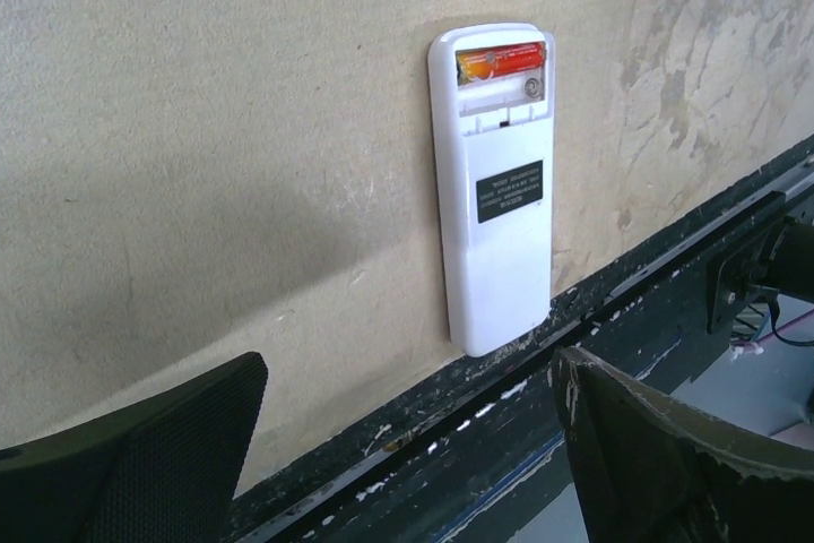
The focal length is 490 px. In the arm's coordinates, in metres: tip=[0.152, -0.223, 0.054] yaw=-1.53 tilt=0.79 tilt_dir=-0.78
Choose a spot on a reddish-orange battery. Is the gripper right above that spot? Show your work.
Reddish-orange battery: at (511, 59)
Going straight down, the gripper lands at: (342, 304)
Offset right in the image ≈ 0.065 m
Offset up in the image ≈ 0.088 m
Image right, in the arm's axes = (cos(yaw), sin(yaw)) = (cos(-1.53), sin(-1.53)) = (0.041, -0.999)
Image up, in the arm's axes = (-sin(yaw), cos(yaw)) = (0.999, 0.041)
Move = offset right × image right + offset up × image up = 0.065 × (0.041, -0.999) + 0.088 × (0.999, 0.041) = (0.091, -0.061) m
New position = tip + move = (0.152, -0.223) + (0.091, -0.061) = (0.243, -0.284) m
Distance to move = √(0.091² + (-0.061)²) = 0.110 m
Lined up (within 0.02 m)? 0.110 ≥ 0.02, so no
